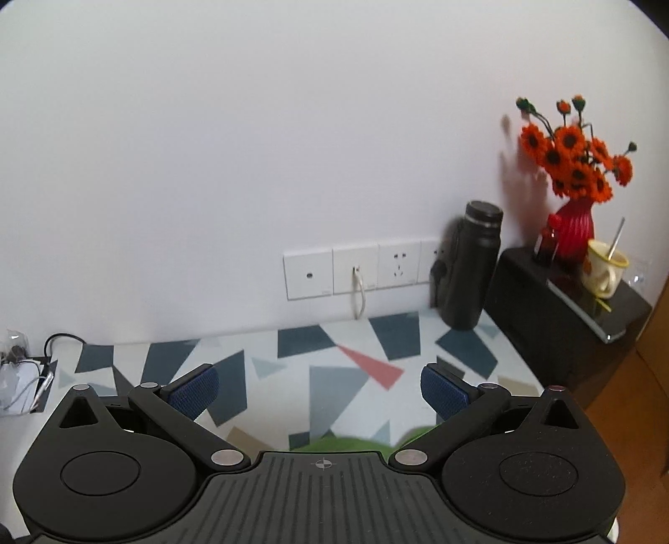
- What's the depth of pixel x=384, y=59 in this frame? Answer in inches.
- 14.5 inches.
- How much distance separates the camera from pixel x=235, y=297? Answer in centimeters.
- 55.8 centimeters.
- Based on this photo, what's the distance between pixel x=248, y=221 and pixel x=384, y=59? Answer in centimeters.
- 33.9 centimeters.
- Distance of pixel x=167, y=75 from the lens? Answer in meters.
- 0.335 meters.
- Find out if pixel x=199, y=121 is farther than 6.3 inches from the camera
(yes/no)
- Yes.
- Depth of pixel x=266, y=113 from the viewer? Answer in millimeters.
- 400 millimeters.
